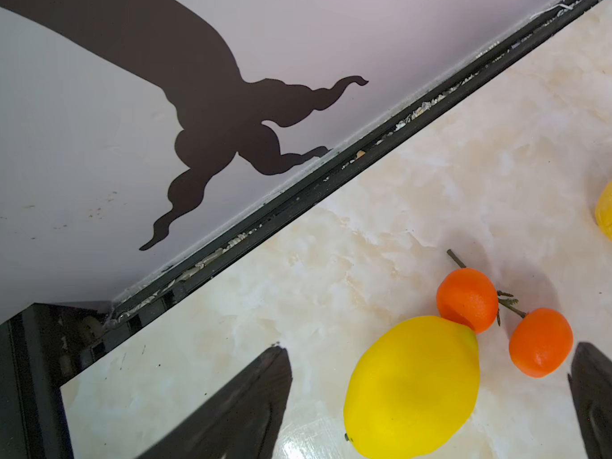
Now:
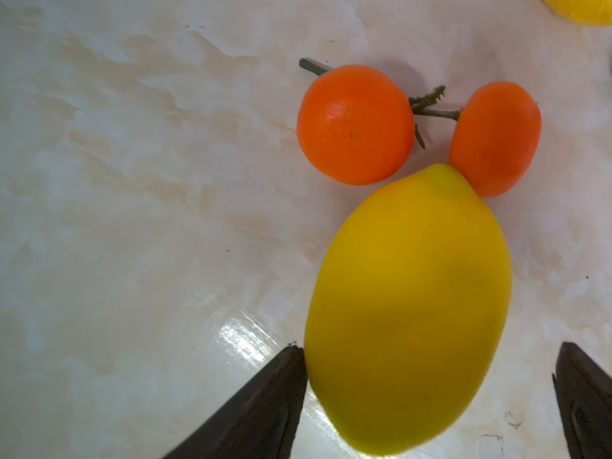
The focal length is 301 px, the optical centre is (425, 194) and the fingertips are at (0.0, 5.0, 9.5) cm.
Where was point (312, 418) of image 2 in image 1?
out of view
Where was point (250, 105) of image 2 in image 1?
[428, 271]
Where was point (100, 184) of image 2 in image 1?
[354, 304]
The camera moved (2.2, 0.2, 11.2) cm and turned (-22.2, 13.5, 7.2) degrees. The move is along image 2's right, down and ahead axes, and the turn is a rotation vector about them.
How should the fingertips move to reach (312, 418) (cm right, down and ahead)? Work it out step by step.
Same point in image 1: out of view, so can't triangulate
Depth ≈ 12.9 cm
Right of the camera ≈ -4.9 cm
Down from the camera ≈ 9.0 cm
From the fingertips = (right, down, depth) − fingertips = (-4.9, 9.0, 12.9) − (0.0, 5.0, 9.5) = (-4.9, 4.0, 3.4) cm
Would closing now pinch that exact spot? no
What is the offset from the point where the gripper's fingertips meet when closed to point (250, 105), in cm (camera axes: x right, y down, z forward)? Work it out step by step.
Same point in image 1: (428, 271)
Lens distortion: small
With the camera's turn undone = (428, 271) rotated by (22.2, -13.5, -7.2) degrees = (358, 156)
Parallax in x = 358 − 250 = 108 px
Pixels from centre = 358 − 425 = -67 px
Depth = (focal length × move right − pixels from centre × move ahead) ÷ parallax = (301 × 2.2 − (-67) × 11.2) ÷ 108 = (662.2 − (-750.4)) ÷ 108 = 1412.6 ÷ 108 = 13.1 cm
Right of the camera ≈ -7.7 cm
Down from the camera ≈ -3.6 cm
From the fingertips = (right, down, depth) − fingertips = (-7.7, -3.6, 13.1) − (0.0, 5.0, 9.5) = (-7.7, -8.6, 3.6) cm
Would closing now pinch that exact spot? no
